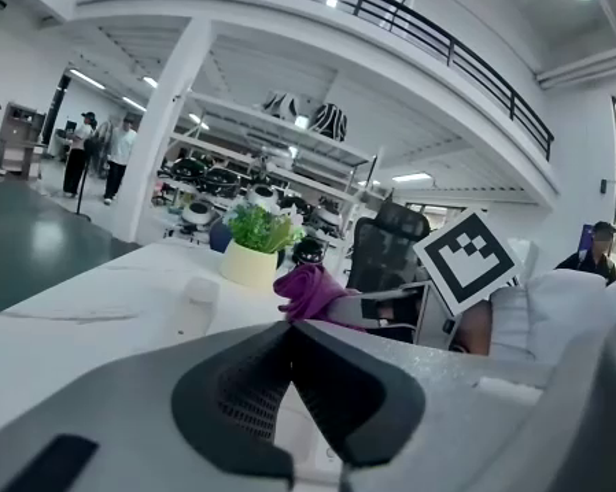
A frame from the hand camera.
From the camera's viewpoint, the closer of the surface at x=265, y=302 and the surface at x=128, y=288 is the surface at x=128, y=288.
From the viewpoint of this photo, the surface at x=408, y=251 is 1.18 meters away.
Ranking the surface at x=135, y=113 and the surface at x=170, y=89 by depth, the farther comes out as the surface at x=135, y=113.
